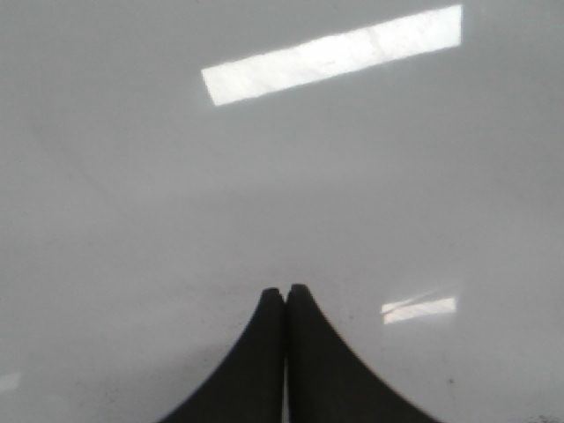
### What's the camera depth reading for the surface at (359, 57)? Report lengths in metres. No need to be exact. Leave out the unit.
0.17

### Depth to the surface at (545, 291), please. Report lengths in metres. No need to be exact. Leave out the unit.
0.15

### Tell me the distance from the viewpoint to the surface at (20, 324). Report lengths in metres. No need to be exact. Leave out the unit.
0.17

